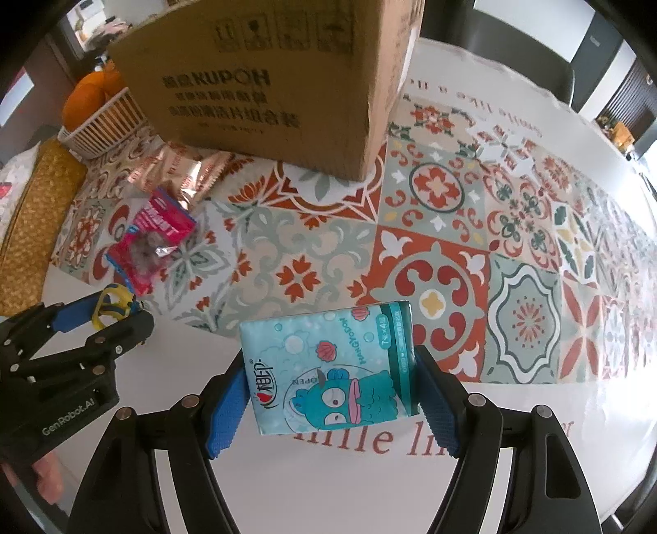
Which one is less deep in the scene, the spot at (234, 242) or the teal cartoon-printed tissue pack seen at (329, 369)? The teal cartoon-printed tissue pack seen at (329, 369).
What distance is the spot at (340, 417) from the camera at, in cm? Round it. 9 cm.
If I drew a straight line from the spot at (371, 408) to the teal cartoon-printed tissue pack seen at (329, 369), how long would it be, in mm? 25 mm.
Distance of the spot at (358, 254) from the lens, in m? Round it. 0.17 m.
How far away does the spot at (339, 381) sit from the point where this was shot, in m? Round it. 0.09 m.
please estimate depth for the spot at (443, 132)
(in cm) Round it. 21 cm.
